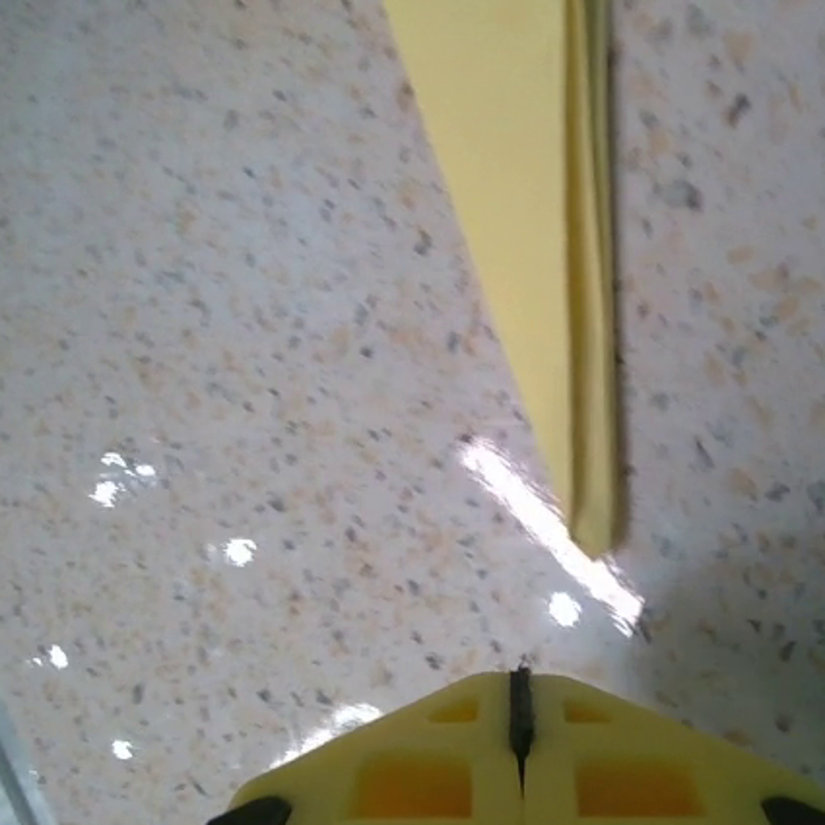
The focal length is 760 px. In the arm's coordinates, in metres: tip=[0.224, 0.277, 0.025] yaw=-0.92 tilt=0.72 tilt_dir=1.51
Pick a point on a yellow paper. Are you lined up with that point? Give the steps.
Yellow paper: at (499, 37)
Going straight down, the gripper lands at: (597, 673)
Offset right in the image ~ -0.015 m
Offset up in the image ~ 0.094 m
Image right, in the arm's axes = (cos(yaw), sin(yaw)) = (cos(-0.92), sin(-0.92)) = (0.606, -0.796)
Image up, in the arm's axes = (-sin(yaw), cos(yaw)) = (0.796, 0.606)
Move = offset right * image right + offset up * image up = -0.015 * (0.606, -0.796) + 0.094 * (0.796, 0.606) = (0.066, 0.069) m
New position = tip + move = (0.224, 0.277) + (0.066, 0.069) = (0.290, 0.346) m
Length of the move = sqrt(0.066**2 + 0.069**2) = 0.095 m
Lined up (within 0.02 m)? 0.095 >= 0.02, so no
